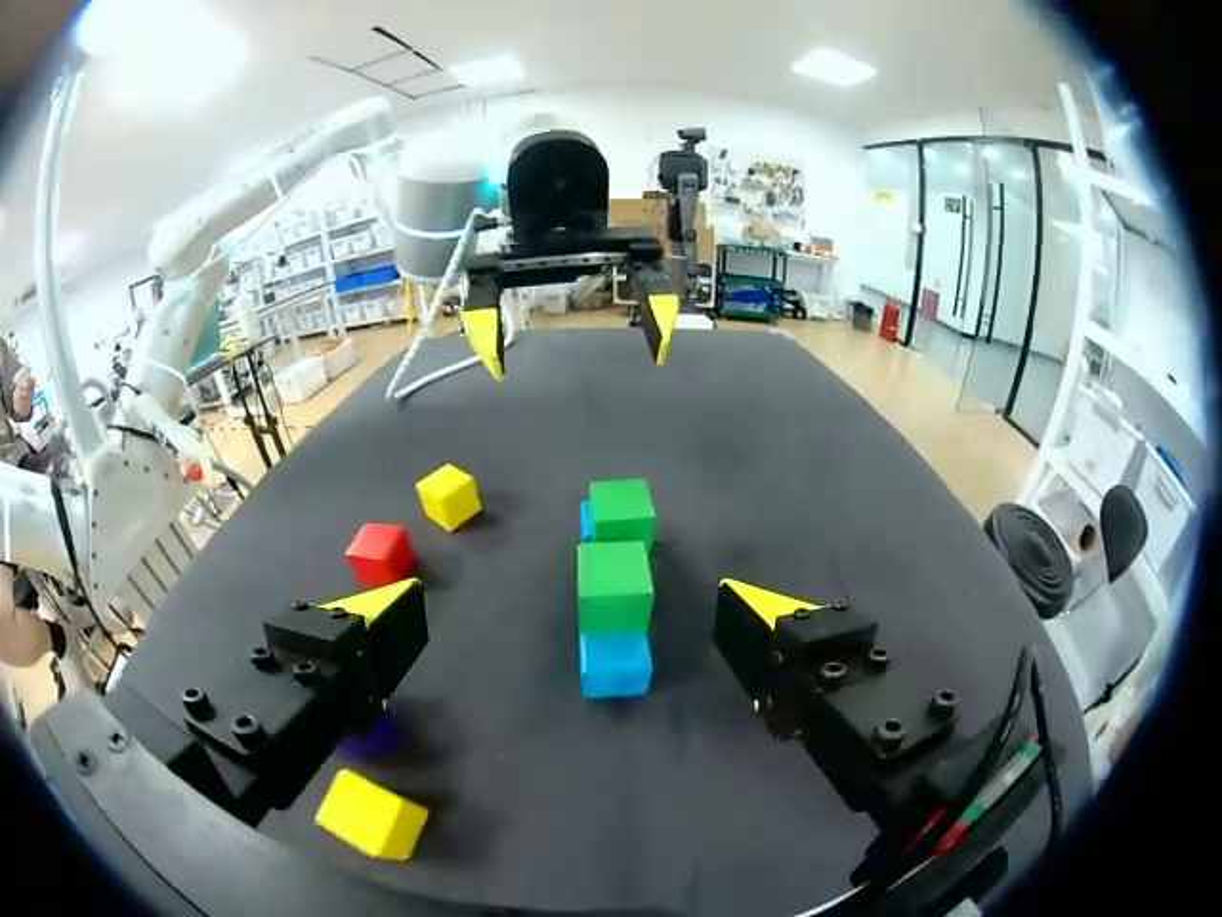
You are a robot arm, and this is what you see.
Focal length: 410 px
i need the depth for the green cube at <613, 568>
Depth: 6.3 inches.
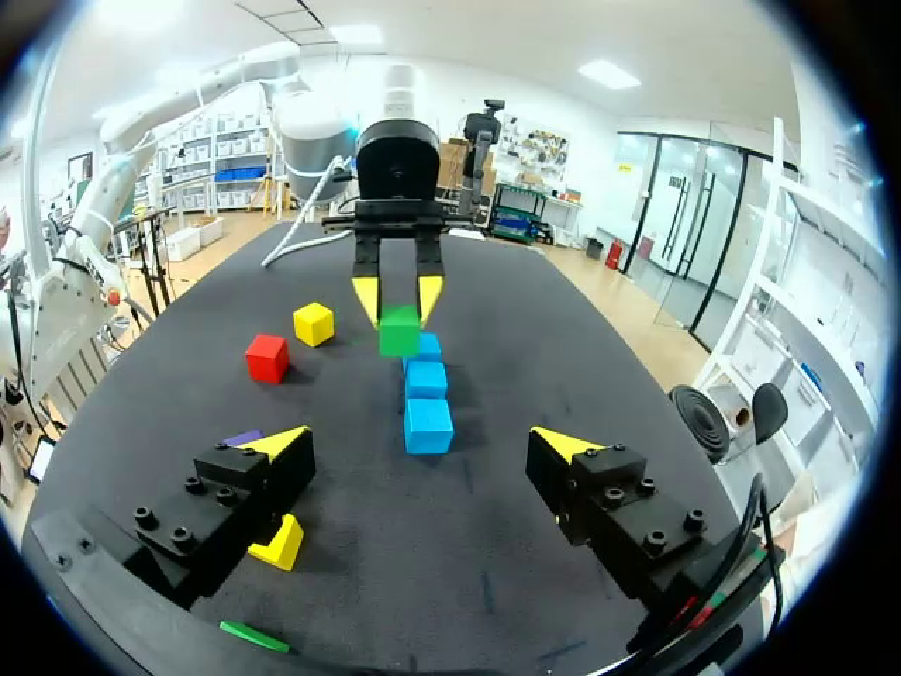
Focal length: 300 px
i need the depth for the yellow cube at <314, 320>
Depth: 10.8 inches.
